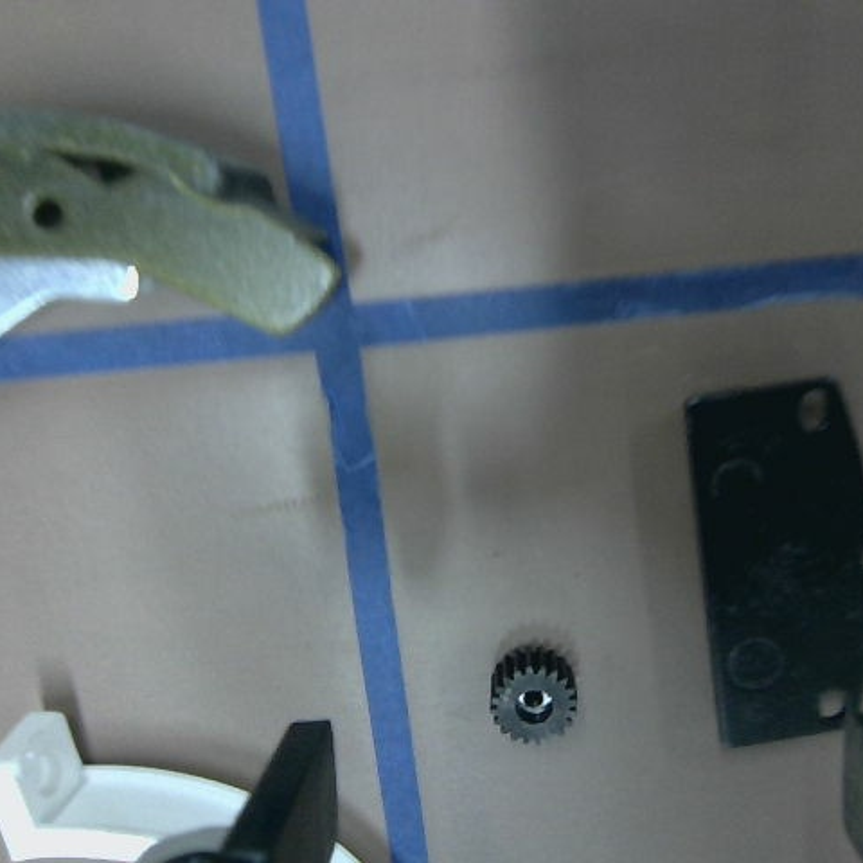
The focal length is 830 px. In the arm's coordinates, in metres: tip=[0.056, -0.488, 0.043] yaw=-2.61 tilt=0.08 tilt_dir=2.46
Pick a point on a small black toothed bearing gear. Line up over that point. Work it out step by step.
Small black toothed bearing gear: at (533, 682)
Spot straight below the gripper: (564, 628)
Error right in the image ~ -0.007 m
Error up in the image ~ -0.011 m
Image right, in the arm's axes = (cos(yaw), sin(yaw)) = (cos(-2.61), sin(-2.61)) = (-0.862, -0.507)
Image up, in the arm's axes = (-sin(yaw), cos(yaw)) = (0.507, -0.862)
Move = error right * image right + error up * image up = -0.007 * (-0.862, -0.507) + (-0.011) * (0.507, -0.862) = (0.000, 0.013) m
New position = tip + move = (0.056, -0.488) + (0.000, 0.013) = (0.056, -0.475) m
Distance to move = sqrt(0.000**2 + 0.013**2) = 0.013 m
Lined up already (within 0.02 m)? 0.013 < 0.02, so yes
